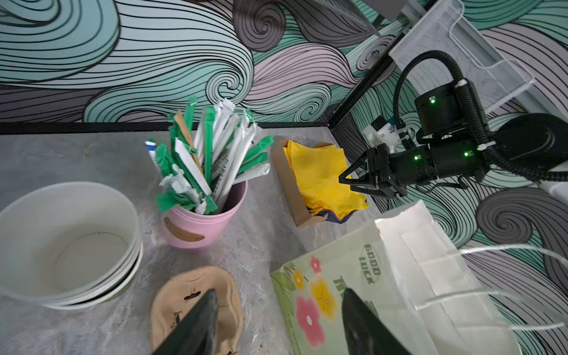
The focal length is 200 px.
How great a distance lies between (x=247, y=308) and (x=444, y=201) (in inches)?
24.71

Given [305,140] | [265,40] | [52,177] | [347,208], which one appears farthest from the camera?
[305,140]

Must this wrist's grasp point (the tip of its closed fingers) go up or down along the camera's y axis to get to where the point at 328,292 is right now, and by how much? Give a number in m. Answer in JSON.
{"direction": "down", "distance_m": 0.080}

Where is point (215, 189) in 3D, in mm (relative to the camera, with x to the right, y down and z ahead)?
(-91, 9, 283)

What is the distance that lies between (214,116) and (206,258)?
0.236 meters

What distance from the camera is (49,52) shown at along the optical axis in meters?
0.289

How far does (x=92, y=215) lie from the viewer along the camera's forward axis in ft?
0.676

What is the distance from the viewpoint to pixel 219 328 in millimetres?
281

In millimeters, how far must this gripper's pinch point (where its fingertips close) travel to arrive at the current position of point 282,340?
326

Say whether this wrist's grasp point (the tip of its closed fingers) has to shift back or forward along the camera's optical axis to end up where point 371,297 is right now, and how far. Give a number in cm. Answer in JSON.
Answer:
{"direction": "forward", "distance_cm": 10.4}

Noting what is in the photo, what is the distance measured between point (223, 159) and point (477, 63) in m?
0.575

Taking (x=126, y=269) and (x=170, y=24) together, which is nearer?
(x=126, y=269)

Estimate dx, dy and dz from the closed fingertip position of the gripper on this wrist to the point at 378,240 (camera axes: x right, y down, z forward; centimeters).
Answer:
(9.6, 0.1, 9.8)

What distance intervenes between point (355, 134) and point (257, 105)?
410 millimetres

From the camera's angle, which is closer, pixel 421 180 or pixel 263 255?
pixel 421 180

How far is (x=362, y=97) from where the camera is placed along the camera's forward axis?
28.68 inches

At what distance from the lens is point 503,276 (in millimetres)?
530

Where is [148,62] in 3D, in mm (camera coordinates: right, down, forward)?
(-237, -203, 360)

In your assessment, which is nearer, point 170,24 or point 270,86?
point 170,24

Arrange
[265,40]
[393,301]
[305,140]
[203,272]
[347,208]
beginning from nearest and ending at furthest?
[393,301] → [203,272] → [265,40] → [347,208] → [305,140]

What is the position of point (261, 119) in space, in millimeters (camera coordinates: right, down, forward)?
(-59, -187, 631)

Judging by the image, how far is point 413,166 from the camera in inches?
12.78

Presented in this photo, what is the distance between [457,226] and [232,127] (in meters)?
0.699

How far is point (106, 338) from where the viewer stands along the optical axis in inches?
9.98

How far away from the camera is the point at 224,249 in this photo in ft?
1.228

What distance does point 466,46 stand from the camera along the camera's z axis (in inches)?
17.84

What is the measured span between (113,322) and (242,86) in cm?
48.1
